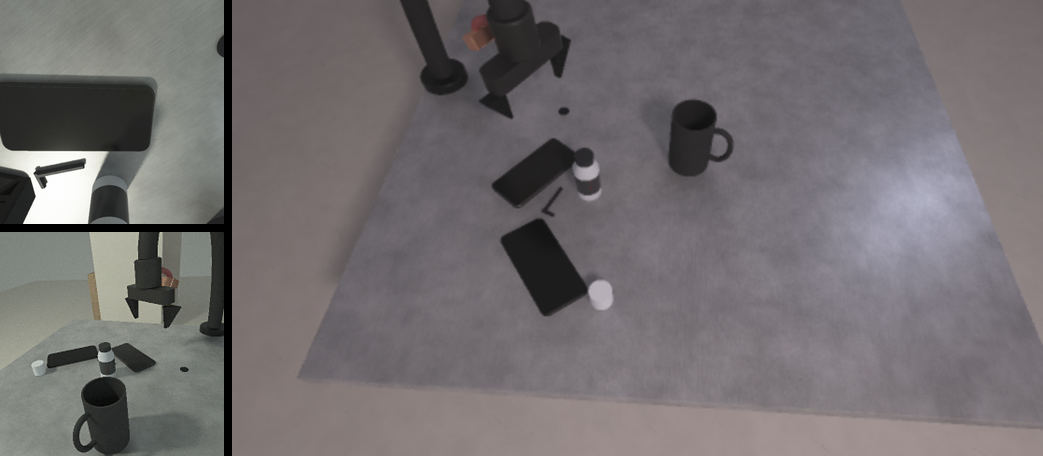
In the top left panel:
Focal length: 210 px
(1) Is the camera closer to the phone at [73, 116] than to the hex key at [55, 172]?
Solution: Yes
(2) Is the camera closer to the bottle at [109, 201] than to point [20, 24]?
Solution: No
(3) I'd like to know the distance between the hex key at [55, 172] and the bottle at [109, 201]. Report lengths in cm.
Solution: 6.9 cm
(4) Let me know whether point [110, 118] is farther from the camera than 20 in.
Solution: No
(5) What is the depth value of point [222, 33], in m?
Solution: 0.179 m
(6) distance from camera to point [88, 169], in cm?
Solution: 24.6 cm
